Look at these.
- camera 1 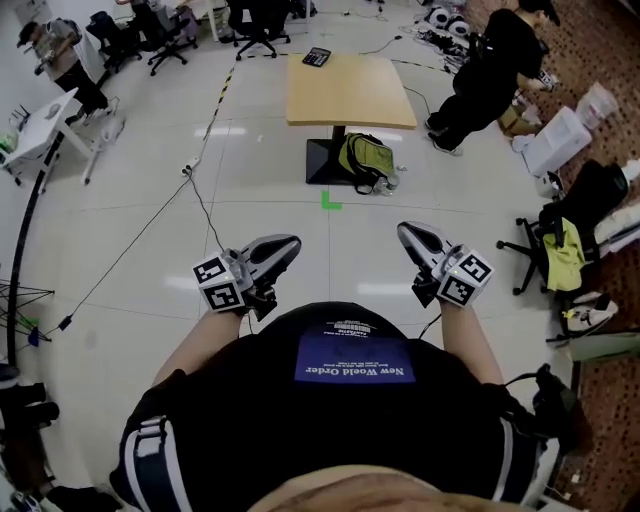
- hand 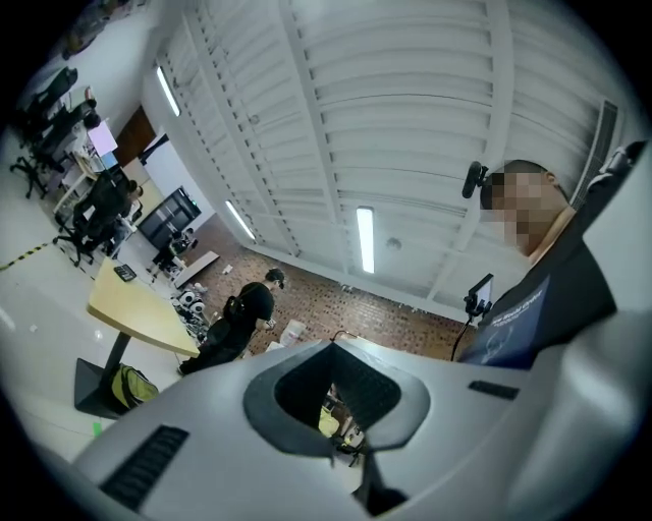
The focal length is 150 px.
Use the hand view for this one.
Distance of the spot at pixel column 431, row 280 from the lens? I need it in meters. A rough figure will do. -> 2.4 m
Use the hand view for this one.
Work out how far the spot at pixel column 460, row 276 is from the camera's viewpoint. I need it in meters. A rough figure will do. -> 1.9 m
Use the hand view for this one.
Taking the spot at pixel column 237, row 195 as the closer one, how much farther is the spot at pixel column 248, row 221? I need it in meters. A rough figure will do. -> 0.7 m
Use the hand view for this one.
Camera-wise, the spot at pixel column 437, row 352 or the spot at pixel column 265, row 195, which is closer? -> the spot at pixel column 437, row 352
